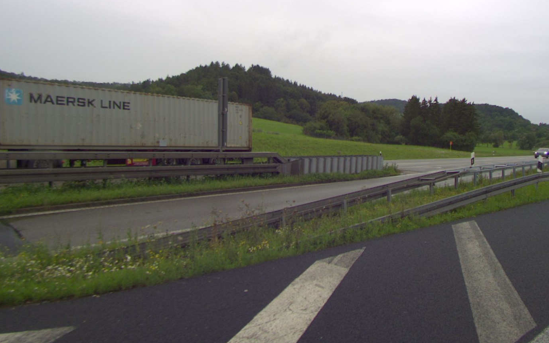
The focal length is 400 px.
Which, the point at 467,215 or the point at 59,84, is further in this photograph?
the point at 59,84

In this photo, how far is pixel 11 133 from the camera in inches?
596

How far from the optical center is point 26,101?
15.4 metres

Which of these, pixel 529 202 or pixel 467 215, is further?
pixel 529 202

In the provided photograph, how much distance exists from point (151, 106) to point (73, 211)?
1065 centimetres

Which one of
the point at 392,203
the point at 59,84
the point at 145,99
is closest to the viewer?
the point at 392,203

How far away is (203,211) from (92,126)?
34.3 ft

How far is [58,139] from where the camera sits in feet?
53.4

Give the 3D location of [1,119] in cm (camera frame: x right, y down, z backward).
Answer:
(-1092, -204, -1627)

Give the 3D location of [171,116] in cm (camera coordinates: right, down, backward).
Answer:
(-503, -261, -1953)

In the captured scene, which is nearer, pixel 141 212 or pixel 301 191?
pixel 141 212

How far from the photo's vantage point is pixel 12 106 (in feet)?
49.5

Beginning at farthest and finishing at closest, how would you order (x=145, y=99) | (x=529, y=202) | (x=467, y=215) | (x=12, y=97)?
(x=145, y=99) > (x=12, y=97) > (x=529, y=202) > (x=467, y=215)

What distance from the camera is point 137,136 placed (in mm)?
18414

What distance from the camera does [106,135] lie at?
17.5 m

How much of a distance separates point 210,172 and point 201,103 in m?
8.31

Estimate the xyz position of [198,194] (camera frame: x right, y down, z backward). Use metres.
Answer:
(-2.31, 0.66, -12.19)

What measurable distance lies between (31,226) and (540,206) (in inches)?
463

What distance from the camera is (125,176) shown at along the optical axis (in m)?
11.4

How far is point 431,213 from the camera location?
872cm

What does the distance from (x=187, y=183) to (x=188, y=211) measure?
11.6ft

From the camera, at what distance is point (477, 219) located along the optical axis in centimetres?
839

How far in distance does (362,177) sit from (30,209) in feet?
43.5
